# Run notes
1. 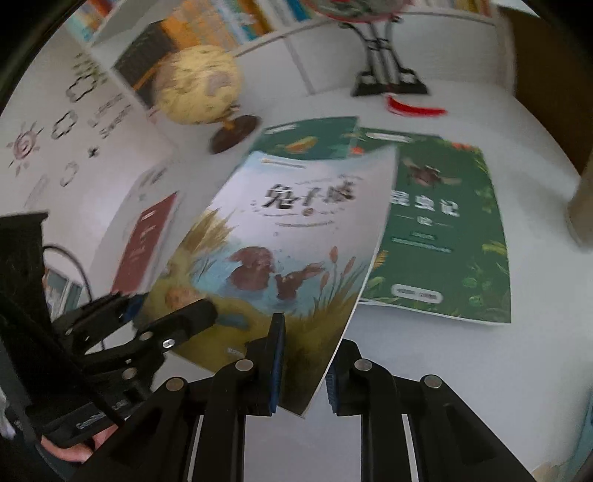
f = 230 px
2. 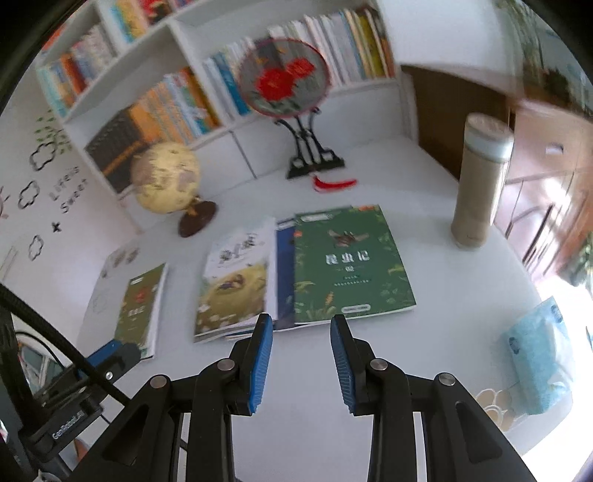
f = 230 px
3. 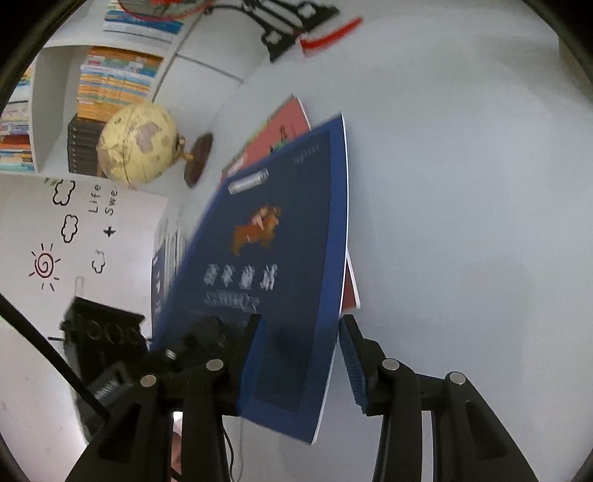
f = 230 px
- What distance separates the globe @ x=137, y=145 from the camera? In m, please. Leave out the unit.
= 0.295
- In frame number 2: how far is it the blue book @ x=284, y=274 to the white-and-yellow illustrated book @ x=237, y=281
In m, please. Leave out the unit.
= 0.080
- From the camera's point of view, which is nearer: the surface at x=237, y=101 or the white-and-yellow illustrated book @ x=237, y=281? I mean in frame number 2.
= white-and-yellow illustrated book @ x=237, y=281
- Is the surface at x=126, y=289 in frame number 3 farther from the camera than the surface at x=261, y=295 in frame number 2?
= yes
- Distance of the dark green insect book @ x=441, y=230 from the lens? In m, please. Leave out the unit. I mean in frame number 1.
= 0.166
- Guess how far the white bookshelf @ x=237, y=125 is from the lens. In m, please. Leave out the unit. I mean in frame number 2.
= 0.516
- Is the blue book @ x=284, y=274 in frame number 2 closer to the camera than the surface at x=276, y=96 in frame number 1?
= yes
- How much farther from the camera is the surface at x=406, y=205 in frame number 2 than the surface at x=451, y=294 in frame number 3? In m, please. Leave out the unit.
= 0.295
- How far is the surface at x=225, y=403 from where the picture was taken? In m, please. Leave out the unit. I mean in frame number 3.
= 0.061
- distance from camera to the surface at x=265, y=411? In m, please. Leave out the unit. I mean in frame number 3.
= 0.109
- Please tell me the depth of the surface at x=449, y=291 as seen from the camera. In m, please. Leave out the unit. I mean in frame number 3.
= 0.103
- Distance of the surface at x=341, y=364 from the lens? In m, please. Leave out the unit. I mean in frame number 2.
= 0.090
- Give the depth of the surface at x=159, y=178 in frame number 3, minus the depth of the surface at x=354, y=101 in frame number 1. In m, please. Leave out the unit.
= 0.247
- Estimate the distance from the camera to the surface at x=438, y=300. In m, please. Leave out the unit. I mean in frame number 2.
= 0.273
